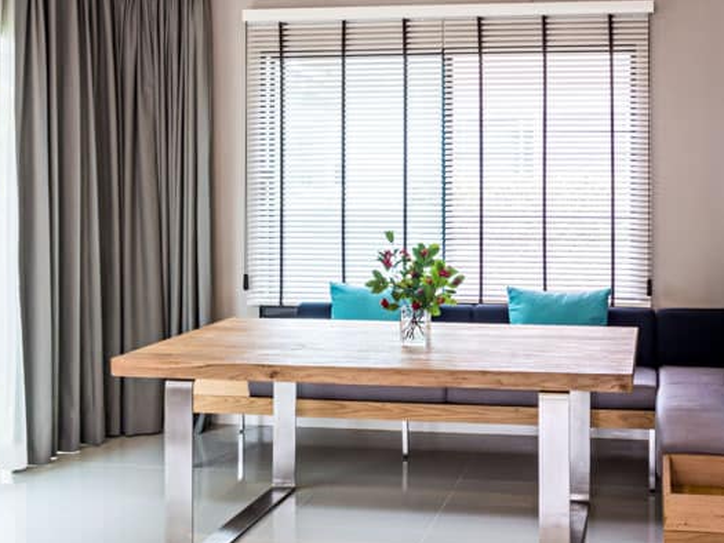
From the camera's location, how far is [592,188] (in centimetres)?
554

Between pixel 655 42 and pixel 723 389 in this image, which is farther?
pixel 655 42

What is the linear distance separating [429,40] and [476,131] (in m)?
0.55

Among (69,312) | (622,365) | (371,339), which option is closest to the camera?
(622,365)

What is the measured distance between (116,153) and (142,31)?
2.29ft

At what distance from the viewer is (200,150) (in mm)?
5771

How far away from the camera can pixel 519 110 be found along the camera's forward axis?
5585 millimetres

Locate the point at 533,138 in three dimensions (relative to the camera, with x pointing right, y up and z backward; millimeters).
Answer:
(901, 701, -5576)

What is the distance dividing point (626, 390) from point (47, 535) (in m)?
2.29

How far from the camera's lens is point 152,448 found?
5483 mm

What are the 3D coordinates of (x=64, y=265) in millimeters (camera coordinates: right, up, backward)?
(-1478, 32, -5342)

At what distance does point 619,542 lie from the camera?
4.00 meters

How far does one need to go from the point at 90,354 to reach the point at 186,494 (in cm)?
202

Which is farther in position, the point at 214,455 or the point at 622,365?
the point at 214,455

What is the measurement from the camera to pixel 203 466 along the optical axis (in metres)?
5.16

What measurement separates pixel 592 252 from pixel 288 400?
1.86m

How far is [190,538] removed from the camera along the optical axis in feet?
12.0

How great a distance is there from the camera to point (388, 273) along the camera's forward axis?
5.78 m

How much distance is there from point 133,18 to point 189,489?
3.04 metres

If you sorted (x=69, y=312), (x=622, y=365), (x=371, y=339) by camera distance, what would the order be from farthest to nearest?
1. (x=69, y=312)
2. (x=371, y=339)
3. (x=622, y=365)

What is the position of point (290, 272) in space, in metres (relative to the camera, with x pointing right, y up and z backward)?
(-0.39, 0.00, -5.87)

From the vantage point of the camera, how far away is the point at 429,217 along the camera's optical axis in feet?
18.7

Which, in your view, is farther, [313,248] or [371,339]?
[313,248]
